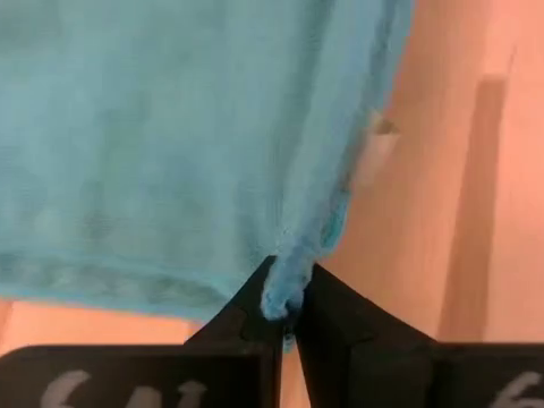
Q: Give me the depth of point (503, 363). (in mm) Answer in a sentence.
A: It's about 36 millimetres away.
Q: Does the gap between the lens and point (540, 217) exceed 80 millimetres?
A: Yes.
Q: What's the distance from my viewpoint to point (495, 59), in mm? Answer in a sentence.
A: It's 139 millimetres away.
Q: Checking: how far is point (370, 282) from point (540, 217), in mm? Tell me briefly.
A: 61 millimetres
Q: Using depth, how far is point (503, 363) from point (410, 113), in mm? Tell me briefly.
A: Roughly 120 millimetres in a straight line.
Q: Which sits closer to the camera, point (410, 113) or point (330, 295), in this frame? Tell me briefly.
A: Point (330, 295), it seems.
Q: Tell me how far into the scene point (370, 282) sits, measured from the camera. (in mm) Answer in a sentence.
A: It's about 135 millimetres away.
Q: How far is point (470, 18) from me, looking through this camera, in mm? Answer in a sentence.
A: Its depth is about 142 millimetres.
